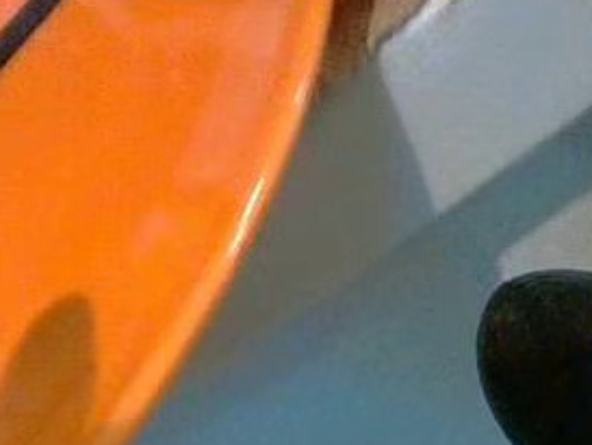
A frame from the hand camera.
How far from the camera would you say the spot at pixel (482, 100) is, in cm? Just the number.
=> 13.8
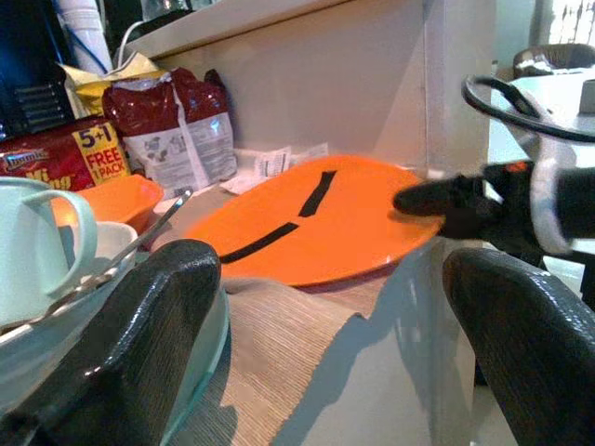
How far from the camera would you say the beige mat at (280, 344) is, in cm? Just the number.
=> 21.1
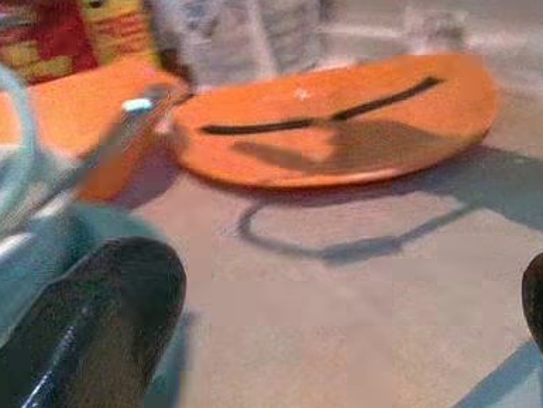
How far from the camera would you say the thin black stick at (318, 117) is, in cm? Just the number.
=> 42.5
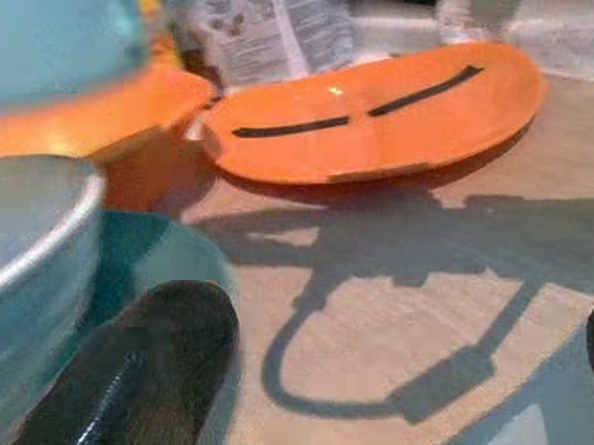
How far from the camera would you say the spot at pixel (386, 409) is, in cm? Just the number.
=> 18.1
